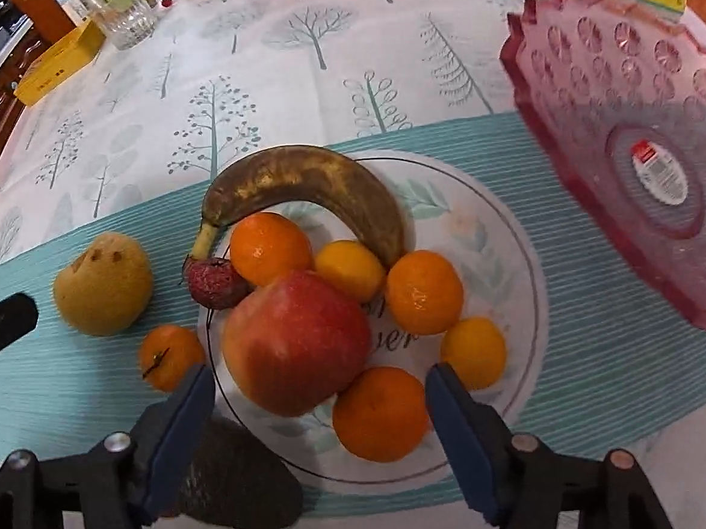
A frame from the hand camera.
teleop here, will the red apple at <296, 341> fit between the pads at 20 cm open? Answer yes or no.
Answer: yes
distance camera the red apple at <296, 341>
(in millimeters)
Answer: roughly 147 mm
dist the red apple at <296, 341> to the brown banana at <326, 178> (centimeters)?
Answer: roughly 9.8 cm
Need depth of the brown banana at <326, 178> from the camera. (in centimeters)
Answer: roughly 20.2 cm
